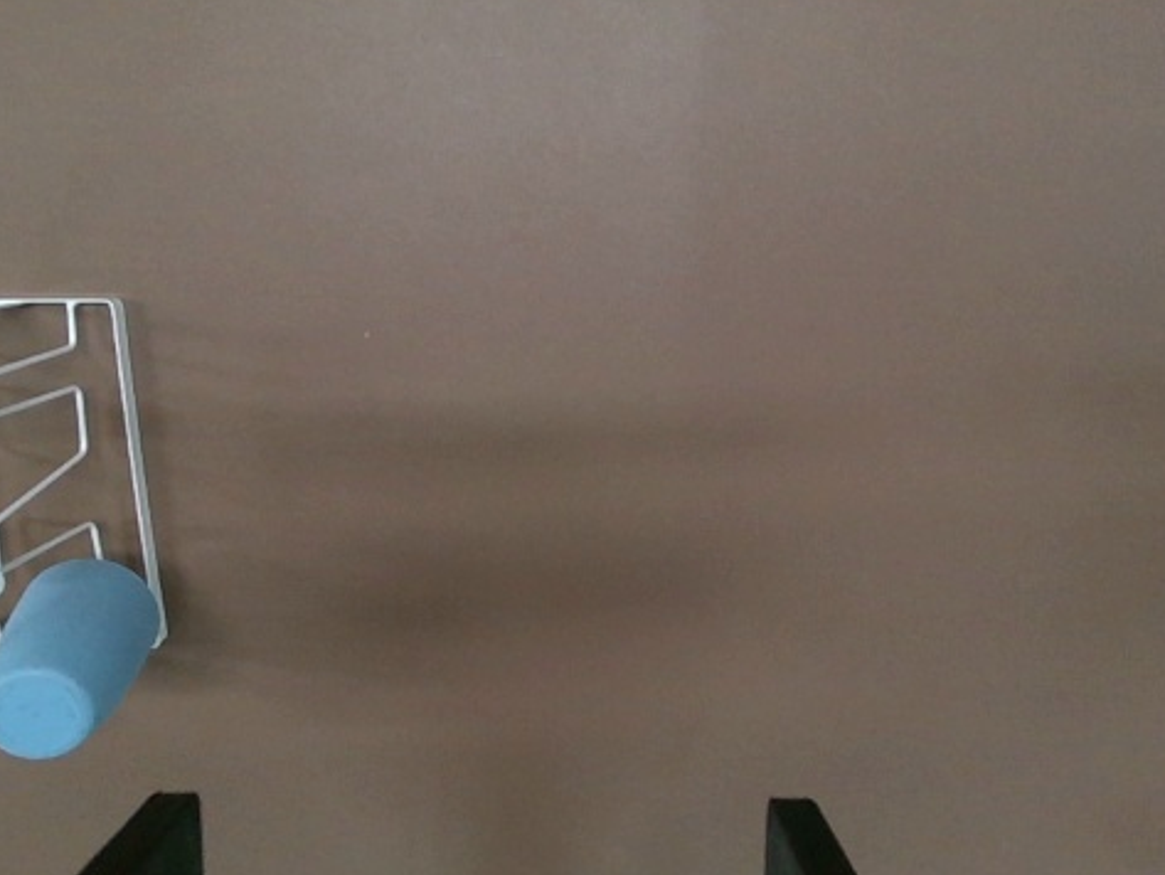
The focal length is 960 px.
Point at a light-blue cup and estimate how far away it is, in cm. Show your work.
Pixel: (80, 637)
Endpoints: (5, 626), (123, 692)
Apparent size = √((123 − 5)² + (692 − 626)²) = 135 px
Real size ≈ 7.2 cm
Depth = focal length × real size ÷ apparent size = 960 × 7.2 ÷ 135 = 51.2 cm
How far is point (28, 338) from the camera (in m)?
0.585
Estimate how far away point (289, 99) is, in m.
0.551
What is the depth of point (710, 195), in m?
0.569
